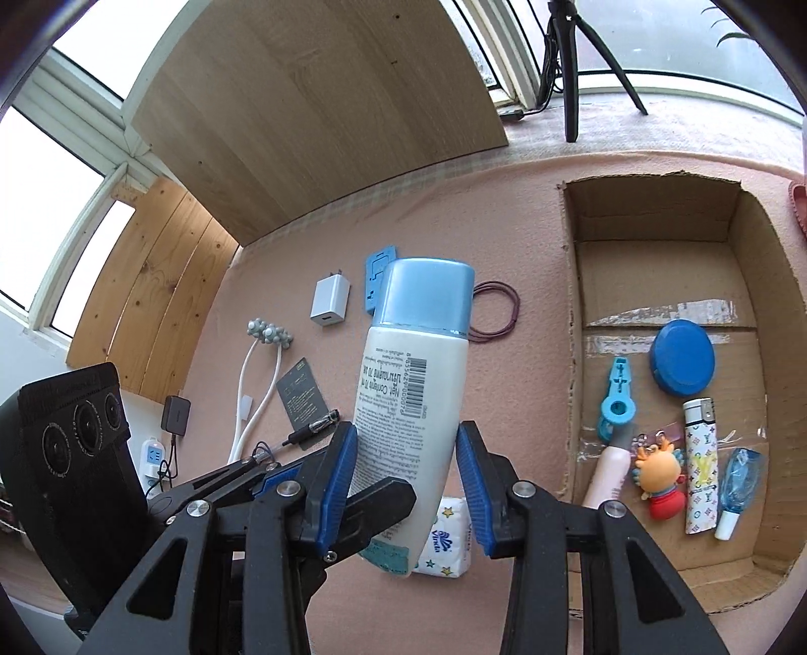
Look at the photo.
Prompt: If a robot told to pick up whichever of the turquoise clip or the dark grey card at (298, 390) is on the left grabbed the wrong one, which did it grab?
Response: The turquoise clip.

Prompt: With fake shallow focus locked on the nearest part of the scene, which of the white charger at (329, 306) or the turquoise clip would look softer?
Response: The white charger.

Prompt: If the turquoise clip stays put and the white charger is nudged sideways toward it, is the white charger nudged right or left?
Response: Right.

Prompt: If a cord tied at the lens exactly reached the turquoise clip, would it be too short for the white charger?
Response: Yes.

